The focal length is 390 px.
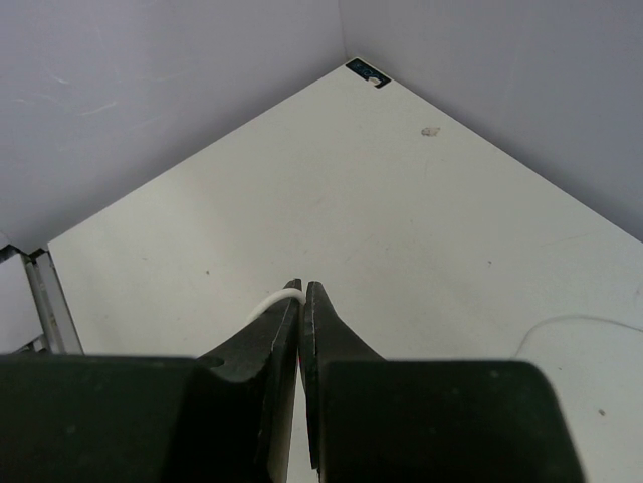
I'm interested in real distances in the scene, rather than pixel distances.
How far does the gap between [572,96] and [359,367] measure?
597mm

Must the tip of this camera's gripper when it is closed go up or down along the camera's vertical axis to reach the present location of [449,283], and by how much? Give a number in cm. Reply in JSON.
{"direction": "down", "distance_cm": 3.2}

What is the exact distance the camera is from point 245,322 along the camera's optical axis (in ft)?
1.796

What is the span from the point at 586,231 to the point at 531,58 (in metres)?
0.244

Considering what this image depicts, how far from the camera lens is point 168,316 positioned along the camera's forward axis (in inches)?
22.55

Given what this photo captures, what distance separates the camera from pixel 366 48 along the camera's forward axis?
783 mm

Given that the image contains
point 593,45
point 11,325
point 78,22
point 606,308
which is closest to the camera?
point 593,45

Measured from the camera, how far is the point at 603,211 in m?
0.554

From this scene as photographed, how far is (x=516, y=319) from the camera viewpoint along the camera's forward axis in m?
0.489

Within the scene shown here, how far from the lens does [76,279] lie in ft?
2.087

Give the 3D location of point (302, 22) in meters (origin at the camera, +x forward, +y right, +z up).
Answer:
(0.737, -0.036, 0.423)

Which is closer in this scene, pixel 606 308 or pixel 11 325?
pixel 606 308

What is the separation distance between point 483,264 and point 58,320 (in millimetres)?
640

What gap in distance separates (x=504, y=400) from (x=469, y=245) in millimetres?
555

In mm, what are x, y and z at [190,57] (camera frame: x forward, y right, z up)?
(657, -221, 319)

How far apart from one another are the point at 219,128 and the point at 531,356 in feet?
2.180

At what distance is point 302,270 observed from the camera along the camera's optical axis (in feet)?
1.892

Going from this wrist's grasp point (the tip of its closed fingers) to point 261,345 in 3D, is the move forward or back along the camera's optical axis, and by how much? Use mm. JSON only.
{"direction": "back", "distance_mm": 64}

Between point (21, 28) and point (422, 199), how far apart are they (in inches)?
23.39

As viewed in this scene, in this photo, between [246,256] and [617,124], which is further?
[246,256]

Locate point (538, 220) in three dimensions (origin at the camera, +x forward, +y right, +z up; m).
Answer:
(0.556, 0.307, 0.038)

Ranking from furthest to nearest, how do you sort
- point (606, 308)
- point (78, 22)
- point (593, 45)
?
point (78, 22), point (606, 308), point (593, 45)

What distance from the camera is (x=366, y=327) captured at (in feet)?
1.694

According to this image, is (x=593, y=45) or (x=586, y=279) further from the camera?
(x=586, y=279)

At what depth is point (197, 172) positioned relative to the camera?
719 mm

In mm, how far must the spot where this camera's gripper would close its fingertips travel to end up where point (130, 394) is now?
117

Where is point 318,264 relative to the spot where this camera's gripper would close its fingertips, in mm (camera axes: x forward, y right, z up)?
(428, 2, -8)
